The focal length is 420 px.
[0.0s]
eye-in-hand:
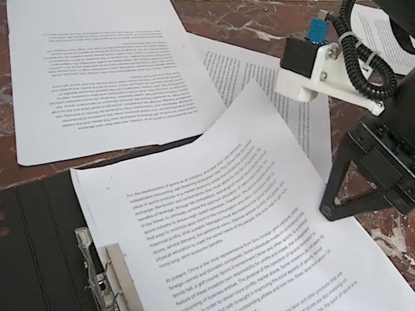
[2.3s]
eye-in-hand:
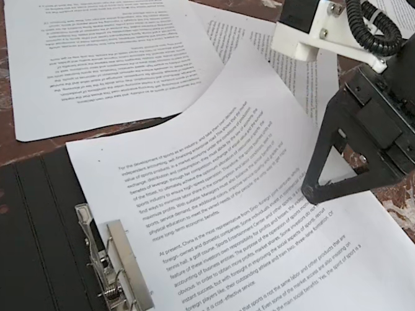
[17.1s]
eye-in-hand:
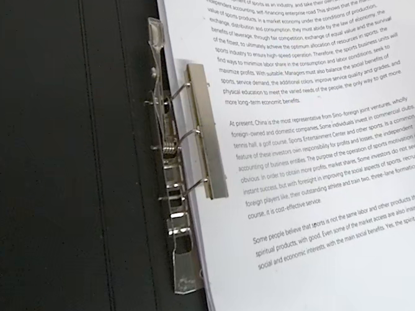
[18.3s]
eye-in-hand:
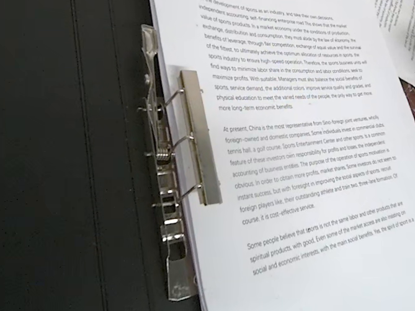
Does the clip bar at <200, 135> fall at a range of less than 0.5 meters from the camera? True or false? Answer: True.
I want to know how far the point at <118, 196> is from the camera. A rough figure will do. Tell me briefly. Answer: 0.22 meters or so.
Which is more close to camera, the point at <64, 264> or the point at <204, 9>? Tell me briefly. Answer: The point at <64, 264> sits closer.
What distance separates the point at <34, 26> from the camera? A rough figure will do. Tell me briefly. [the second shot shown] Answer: Around 0.50 meters.
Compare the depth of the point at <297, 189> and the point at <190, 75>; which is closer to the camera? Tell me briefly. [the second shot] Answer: Should be the point at <297, 189>.
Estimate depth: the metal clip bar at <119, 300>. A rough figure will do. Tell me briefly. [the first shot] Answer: Roughly 0.32 meters from the viewpoint.
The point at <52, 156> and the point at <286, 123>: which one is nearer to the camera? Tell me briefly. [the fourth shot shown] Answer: Looks like the point at <52, 156>.
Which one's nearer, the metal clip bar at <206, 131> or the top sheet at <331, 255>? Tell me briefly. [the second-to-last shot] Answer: It's the metal clip bar.
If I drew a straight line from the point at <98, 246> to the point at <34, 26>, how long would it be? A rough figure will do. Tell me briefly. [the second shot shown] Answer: I'd say 0.28 meters.
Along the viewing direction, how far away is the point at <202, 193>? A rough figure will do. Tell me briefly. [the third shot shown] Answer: I'd estimate 0.23 meters.
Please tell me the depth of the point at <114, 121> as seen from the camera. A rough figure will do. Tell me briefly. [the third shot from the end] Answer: The point at <114, 121> sits about 0.42 meters away.
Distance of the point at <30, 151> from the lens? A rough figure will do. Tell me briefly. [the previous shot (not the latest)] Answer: Somewhere near 0.21 meters.
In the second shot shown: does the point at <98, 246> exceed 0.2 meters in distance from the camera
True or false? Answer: True.
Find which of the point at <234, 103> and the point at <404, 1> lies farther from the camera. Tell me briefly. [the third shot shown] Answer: It would be the point at <404, 1>.
